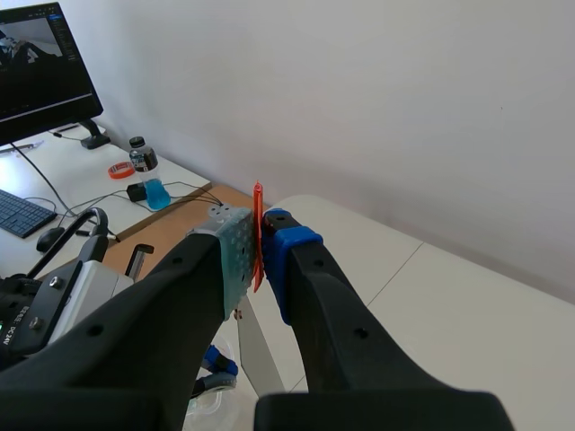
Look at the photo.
| larger camera distance the monitor seen at [41, 64] or the spot at [483, 325] | The monitor seen at [41, 64] |
| depth at the bottle seen at [146, 172] | 102.6 cm |
| the spot at [526, 237] distance to camera | 58.9 cm |
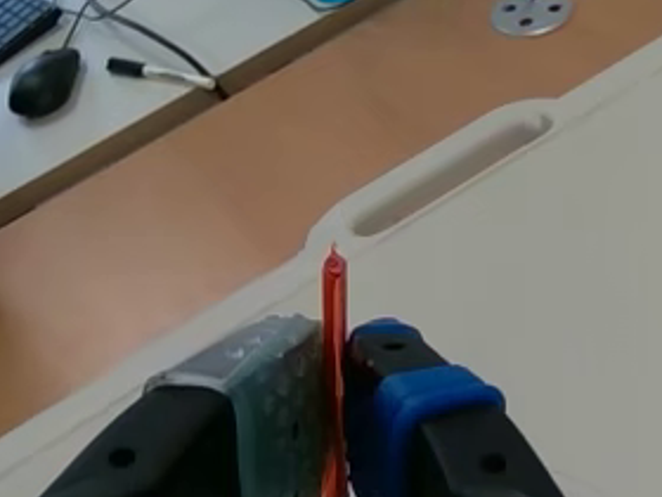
| larger camera distance the spot at [535, 13] or the thin orange handle seen at [334, 365] | The spot at [535, 13] |
| depth at the spot at [225, 474] | 9.9 cm |
| the spot at [599, 398] distance to camera | 30.8 cm |
